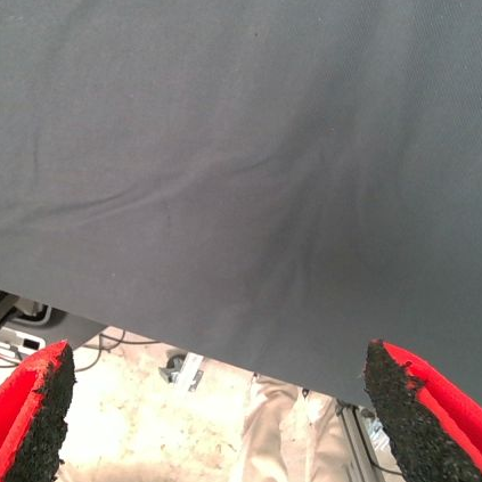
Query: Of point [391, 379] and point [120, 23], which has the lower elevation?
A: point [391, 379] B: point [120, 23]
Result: B
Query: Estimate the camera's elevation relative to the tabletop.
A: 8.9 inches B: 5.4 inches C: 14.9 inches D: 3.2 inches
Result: A
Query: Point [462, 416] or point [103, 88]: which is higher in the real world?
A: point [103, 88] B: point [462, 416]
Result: B
